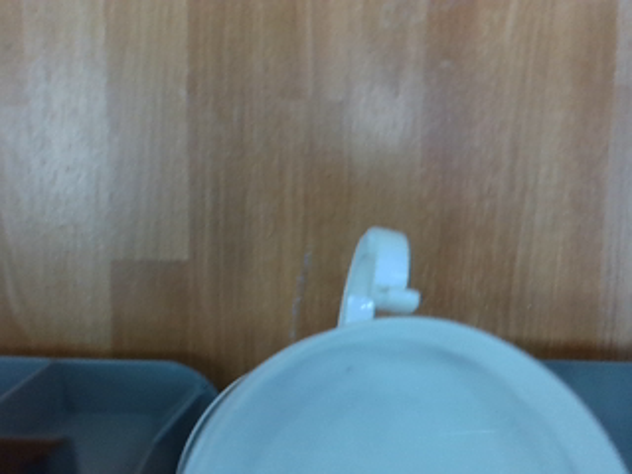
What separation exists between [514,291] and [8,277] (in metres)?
0.179

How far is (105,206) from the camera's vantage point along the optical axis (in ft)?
0.691

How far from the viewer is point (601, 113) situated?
0.692 ft

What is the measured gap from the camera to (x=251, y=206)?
0.695 feet

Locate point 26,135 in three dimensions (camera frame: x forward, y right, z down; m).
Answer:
(0.207, -0.102, -0.034)

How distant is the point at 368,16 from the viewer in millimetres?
205

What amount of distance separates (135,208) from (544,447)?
16.0cm

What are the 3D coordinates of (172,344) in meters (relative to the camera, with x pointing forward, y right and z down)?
(0.217, -0.055, 0.039)

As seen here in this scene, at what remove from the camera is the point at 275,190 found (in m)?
0.211

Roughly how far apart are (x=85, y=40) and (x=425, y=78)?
115 millimetres

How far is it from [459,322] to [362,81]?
0.092 metres

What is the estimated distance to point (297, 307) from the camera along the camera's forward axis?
216 millimetres

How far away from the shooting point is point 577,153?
8.36 inches

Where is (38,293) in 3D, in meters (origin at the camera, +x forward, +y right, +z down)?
(0.214, -0.101, 0.020)

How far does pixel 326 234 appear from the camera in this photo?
0.701 ft

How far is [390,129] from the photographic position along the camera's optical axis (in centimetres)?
21.0

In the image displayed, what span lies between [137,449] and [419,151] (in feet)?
0.434

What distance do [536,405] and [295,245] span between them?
5.12 inches
